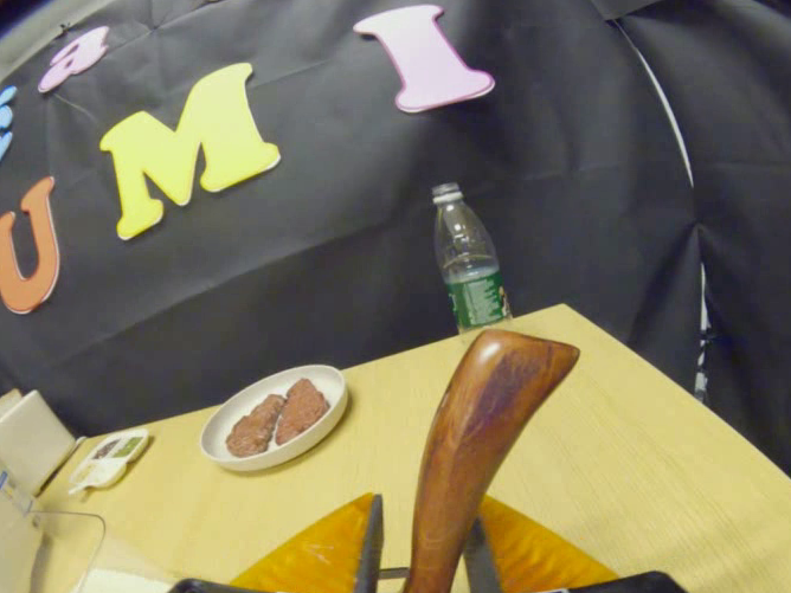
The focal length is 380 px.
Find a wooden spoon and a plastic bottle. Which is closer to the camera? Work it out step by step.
Wooden spoon: at (512, 368), depth ≈ 8.0 cm
Plastic bottle: at (464, 247), depth ≈ 36.7 cm
Compare the depths: 8.0 < 36.7
Closer: wooden spoon
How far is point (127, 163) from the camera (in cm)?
47.5
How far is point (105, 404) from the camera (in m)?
0.622
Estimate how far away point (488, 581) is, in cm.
7.8
